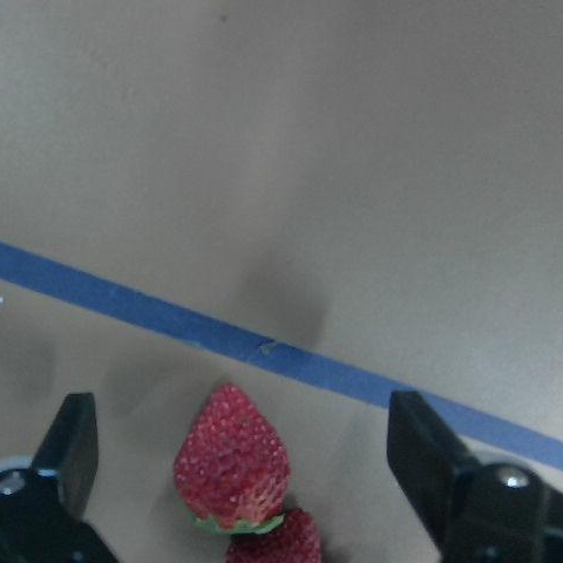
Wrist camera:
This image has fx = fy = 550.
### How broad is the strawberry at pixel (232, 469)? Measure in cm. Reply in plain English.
3.1 cm or so.

